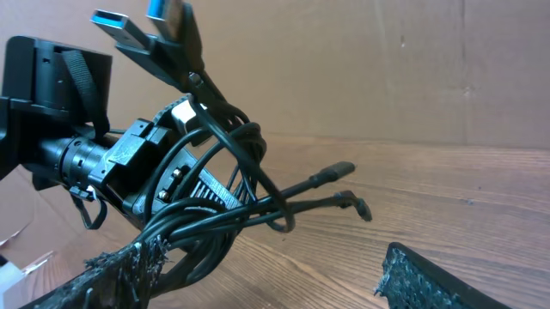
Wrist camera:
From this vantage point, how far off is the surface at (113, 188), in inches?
8.0
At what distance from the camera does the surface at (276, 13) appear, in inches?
26.5
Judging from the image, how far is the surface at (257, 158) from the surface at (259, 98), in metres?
0.696
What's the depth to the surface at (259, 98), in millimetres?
886
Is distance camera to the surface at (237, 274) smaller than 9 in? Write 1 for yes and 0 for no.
0
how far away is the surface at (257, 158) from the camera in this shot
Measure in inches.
8.4
